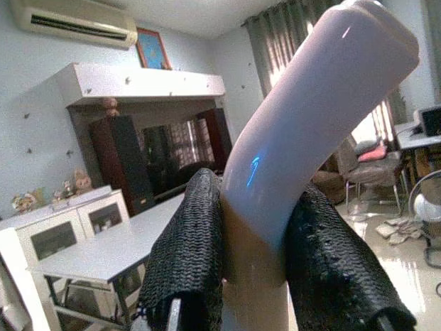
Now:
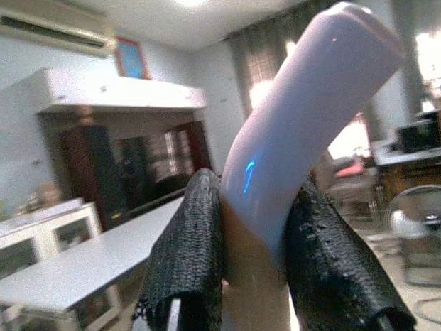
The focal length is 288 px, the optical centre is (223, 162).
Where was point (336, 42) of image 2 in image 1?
moved
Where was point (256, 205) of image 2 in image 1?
moved
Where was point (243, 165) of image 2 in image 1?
moved
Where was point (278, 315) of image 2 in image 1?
on the gripper
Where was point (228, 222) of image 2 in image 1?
on the gripper
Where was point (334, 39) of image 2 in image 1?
moved
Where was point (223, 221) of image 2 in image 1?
on the gripper
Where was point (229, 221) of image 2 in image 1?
on the gripper
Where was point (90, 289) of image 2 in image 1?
[124, 266]
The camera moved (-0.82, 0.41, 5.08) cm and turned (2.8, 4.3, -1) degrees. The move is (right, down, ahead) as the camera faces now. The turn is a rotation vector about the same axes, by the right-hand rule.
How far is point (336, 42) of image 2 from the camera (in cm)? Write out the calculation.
Match in image 1: it moved, so can't triangulate
Depth ≈ 6.5 cm
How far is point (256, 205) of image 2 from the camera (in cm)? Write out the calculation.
Match in image 1: it moved, so can't triangulate
Depth ≈ 7.2 cm
